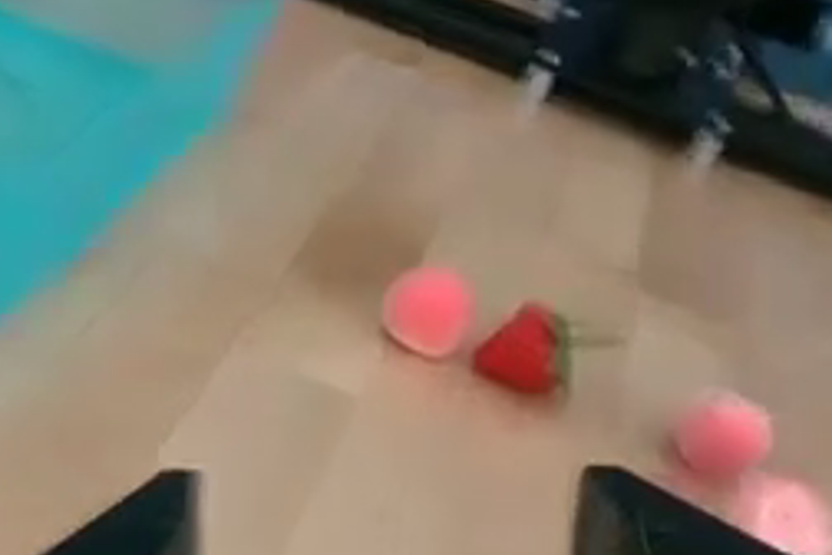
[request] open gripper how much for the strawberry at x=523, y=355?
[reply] That'd be about 3.4 centimetres.
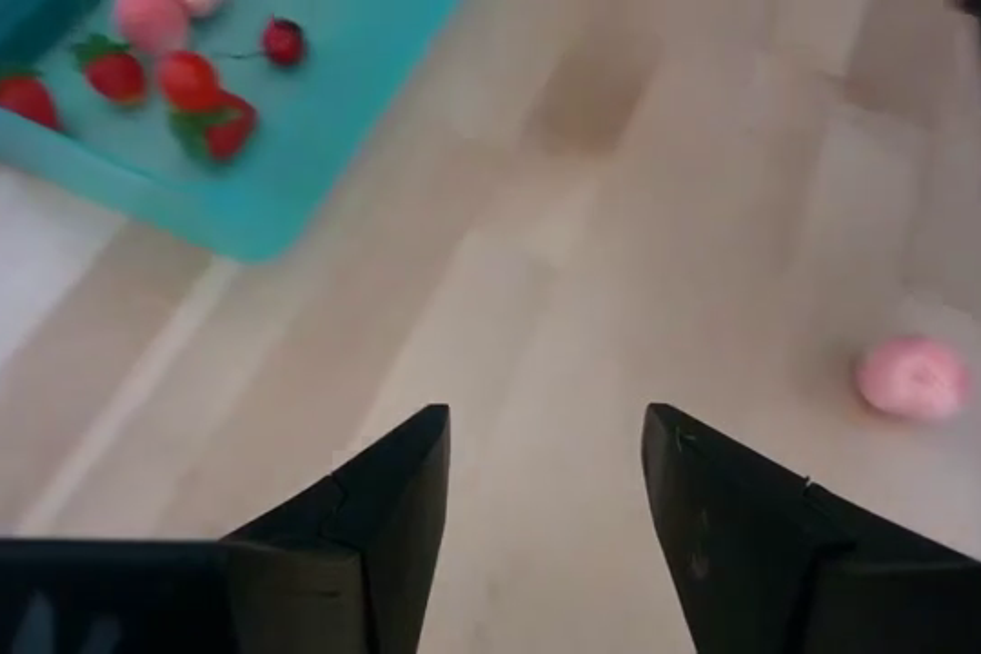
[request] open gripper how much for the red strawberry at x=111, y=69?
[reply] That'd be about 2.3 centimetres.
